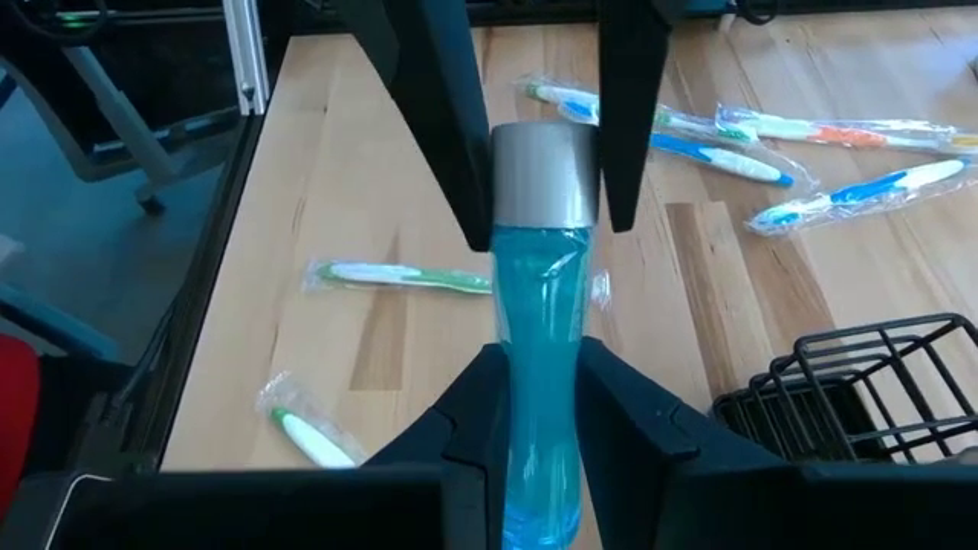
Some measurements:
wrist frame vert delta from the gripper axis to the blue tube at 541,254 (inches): 1 up
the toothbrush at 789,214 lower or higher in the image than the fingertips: higher
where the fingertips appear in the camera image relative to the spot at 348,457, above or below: above
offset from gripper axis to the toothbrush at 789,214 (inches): 7 to the right and 1 down
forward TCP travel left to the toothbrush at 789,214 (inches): 9
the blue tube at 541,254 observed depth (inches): 4
